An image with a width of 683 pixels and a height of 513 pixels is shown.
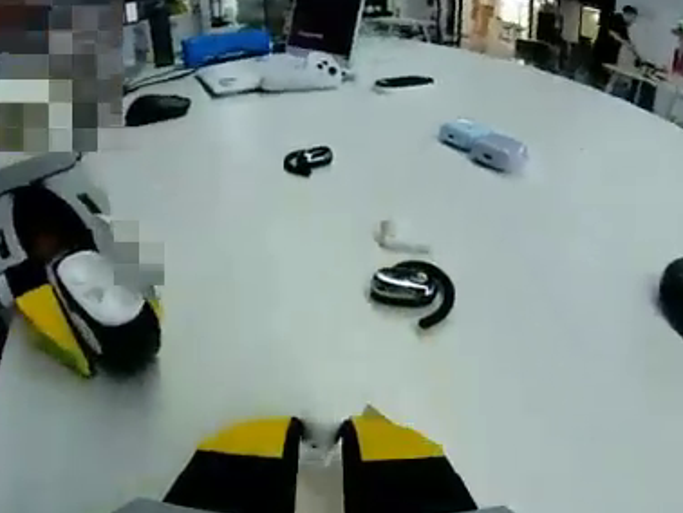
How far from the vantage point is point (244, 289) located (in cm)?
19.6

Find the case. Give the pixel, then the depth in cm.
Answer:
[103, 306], 13.1 cm

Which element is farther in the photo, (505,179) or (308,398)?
(505,179)

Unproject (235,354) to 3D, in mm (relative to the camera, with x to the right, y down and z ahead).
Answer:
(-47, 44, 162)

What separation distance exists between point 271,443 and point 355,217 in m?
0.187

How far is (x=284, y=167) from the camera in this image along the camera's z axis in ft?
1.036

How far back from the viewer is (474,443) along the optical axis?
0.415ft

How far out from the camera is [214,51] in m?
0.965

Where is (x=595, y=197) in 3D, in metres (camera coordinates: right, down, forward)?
(0.229, -0.049, 0.285)

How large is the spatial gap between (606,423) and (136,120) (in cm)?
58.3

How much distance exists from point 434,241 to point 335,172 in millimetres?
118

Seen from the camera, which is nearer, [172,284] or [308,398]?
[308,398]

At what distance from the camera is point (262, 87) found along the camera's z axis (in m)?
0.558

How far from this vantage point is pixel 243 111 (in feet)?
1.576

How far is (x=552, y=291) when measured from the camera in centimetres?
19.3

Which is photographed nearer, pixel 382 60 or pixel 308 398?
pixel 308 398

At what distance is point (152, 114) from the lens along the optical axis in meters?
0.458

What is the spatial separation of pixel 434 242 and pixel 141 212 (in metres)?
0.214
